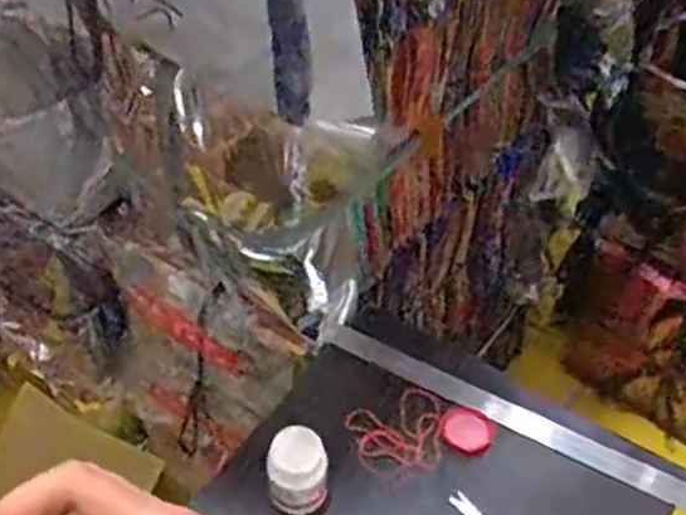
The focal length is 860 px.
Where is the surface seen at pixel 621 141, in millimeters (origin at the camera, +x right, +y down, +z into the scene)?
(472, -197, 1494)

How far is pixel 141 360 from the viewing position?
1.322 m

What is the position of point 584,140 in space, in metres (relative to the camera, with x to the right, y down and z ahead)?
(0.381, -0.185, 1.384)

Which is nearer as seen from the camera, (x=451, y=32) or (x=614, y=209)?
(x=451, y=32)

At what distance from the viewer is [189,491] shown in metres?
1.428

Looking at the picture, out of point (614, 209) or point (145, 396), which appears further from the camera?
point (614, 209)

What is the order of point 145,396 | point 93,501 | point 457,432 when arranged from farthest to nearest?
point 145,396 → point 457,432 → point 93,501

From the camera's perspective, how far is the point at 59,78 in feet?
3.349

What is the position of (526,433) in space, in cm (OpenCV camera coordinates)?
(19.5, 18.8, 93.1)

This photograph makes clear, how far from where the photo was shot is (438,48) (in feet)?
3.299

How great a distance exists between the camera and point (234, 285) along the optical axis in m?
1.011

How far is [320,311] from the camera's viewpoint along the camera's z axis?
1.023 meters

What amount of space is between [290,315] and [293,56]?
1.237ft

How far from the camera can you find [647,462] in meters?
0.906

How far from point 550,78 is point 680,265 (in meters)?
0.446

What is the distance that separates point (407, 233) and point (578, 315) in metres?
0.741

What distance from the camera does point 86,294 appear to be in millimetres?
1295

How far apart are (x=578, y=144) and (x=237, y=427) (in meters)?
0.688

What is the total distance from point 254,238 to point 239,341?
0.166 m

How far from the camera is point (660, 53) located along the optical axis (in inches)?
49.73

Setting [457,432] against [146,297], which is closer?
[457,432]

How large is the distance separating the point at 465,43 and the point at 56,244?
2.070 ft

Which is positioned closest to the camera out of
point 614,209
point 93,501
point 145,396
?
point 93,501
